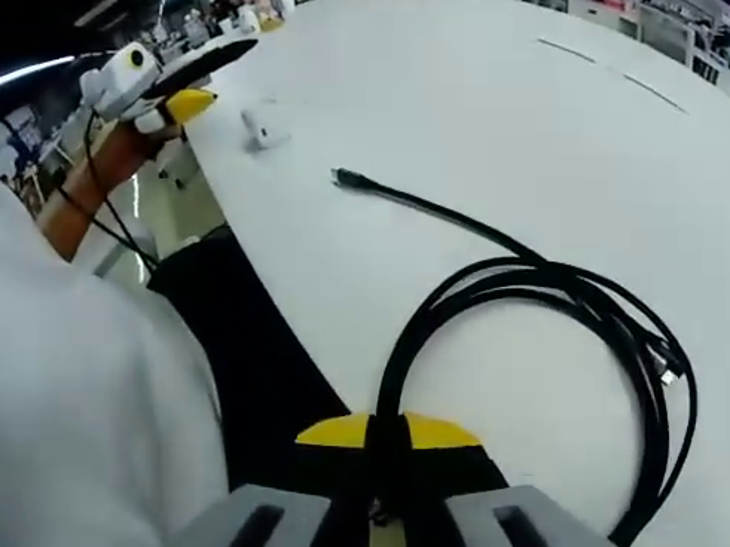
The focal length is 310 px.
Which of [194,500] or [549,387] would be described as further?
[194,500]

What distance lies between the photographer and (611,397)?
0.348 feet

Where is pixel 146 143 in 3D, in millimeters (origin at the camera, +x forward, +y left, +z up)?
(295, 273, 160)

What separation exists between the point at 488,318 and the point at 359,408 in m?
0.075

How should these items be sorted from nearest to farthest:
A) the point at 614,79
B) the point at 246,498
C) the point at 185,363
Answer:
1. the point at 246,498
2. the point at 185,363
3. the point at 614,79

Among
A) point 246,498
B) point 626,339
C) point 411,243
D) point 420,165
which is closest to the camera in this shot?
point 246,498

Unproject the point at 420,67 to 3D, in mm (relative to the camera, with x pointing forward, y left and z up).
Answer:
(331, -65, 261)

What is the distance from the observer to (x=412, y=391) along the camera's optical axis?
13.2 cm

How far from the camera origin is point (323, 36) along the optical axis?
0.544m

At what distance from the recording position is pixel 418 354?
0.141 metres

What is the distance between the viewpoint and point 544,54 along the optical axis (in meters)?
0.342

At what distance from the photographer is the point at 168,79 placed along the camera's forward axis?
25.8 centimetres

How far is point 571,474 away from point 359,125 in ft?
0.971

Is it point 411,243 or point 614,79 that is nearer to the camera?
point 411,243

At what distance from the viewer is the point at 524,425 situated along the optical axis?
11.2 cm

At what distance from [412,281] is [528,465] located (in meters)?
0.108

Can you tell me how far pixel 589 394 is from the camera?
0.363 feet

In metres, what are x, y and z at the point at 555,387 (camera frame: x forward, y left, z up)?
(0.118, -0.086, -0.052)

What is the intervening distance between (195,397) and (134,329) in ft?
0.273

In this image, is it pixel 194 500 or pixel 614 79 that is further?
pixel 614 79

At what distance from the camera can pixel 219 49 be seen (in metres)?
0.277

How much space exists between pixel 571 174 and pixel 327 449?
0.760 ft

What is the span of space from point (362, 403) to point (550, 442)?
0.288ft
